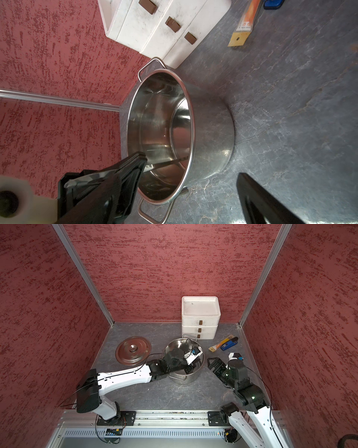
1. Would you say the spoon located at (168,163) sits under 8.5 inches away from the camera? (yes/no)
no
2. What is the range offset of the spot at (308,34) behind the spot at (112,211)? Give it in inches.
Close to 5.8 inches.
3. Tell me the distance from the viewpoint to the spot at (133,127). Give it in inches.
It's roughly 15.1 inches from the lens.
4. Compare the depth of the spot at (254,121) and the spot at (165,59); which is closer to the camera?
The spot at (254,121), I think.
